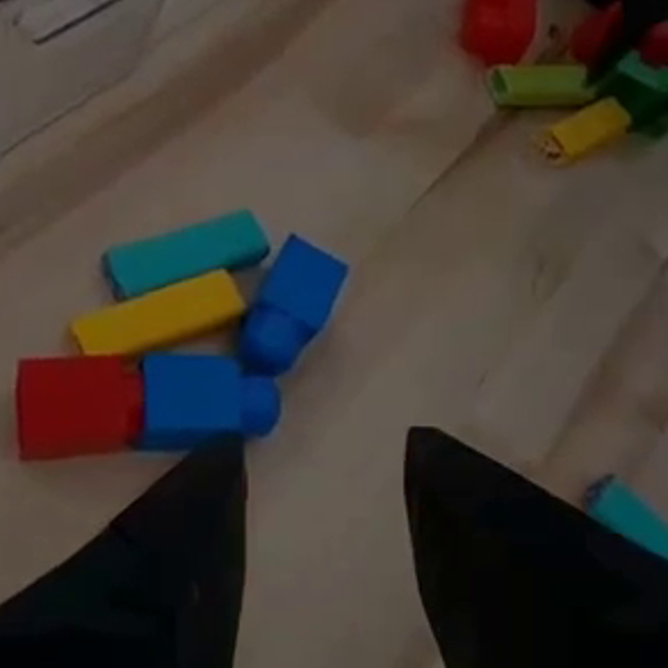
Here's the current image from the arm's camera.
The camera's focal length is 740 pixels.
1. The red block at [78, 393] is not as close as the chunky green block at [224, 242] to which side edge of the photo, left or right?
Right
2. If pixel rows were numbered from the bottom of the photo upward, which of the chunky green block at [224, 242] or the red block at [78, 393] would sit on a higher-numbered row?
The chunky green block
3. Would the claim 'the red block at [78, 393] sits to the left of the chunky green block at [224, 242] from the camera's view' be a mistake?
No
